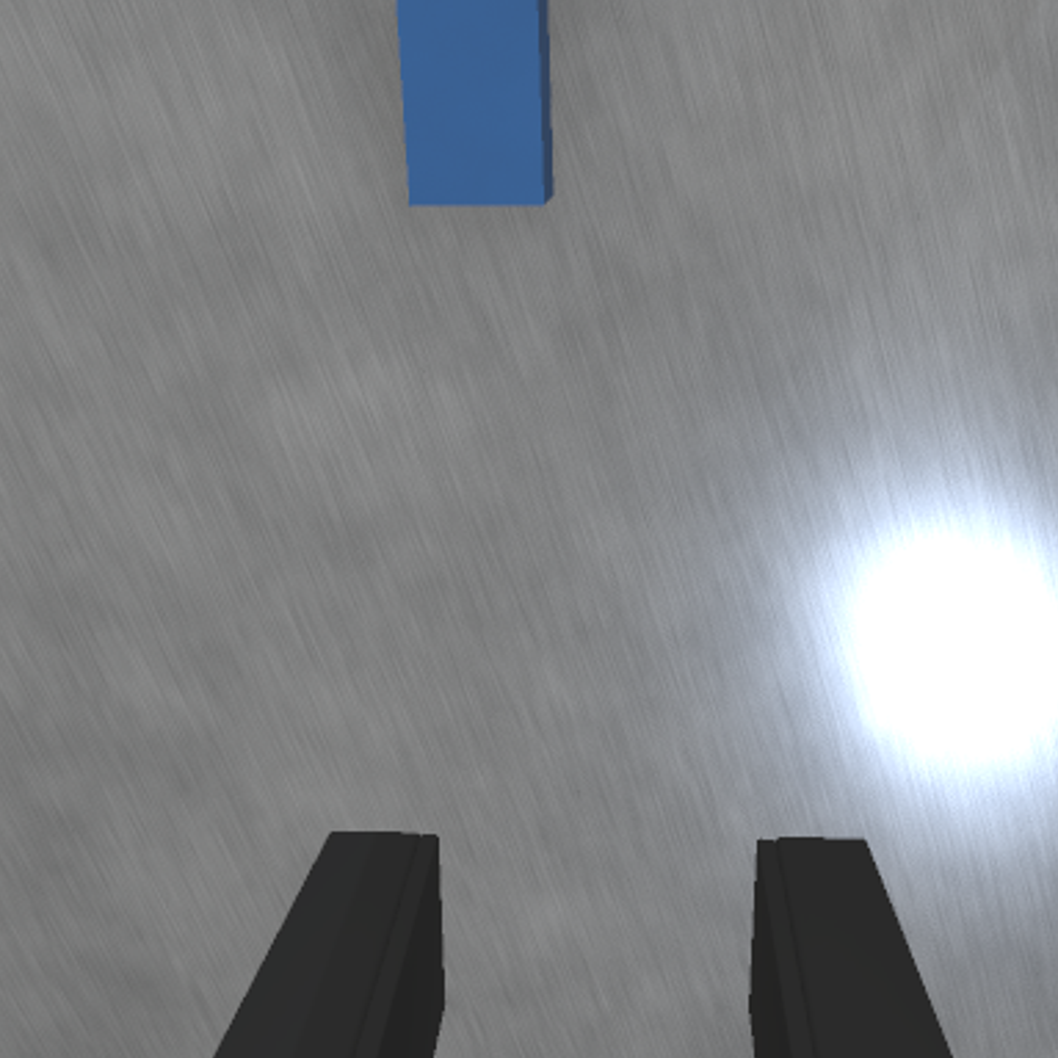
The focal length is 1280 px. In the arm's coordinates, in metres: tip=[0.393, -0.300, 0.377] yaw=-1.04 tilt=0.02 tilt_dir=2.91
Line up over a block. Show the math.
Block: at (476, 89)
Where the gripper would land: (640, 316)
Offset right in the image ~ -0.045 m
Offset up in the image ~ 0.068 m
Image right, in the arm's axes = (cos(yaw), sin(yaw)) = (cos(-1.04), sin(-1.04)) = (0.506, -0.862)
Image up, in the arm's axes = (-sin(yaw), cos(yaw)) = (0.862, 0.506)
Move = offset right * image right + offset up * image up = -0.045 * (0.506, -0.862) + 0.068 * (0.862, 0.506) = (0.036, 0.073) m
Target = tip + move = (0.393, -0.300) + (0.036, 0.073) = (0.429, -0.227) m
Distance to move = sqrt(0.036**2 + 0.073**2) = 0.081 m
Lined up before the move (within 0.02 m)? 0.081 >= 0.02, so no
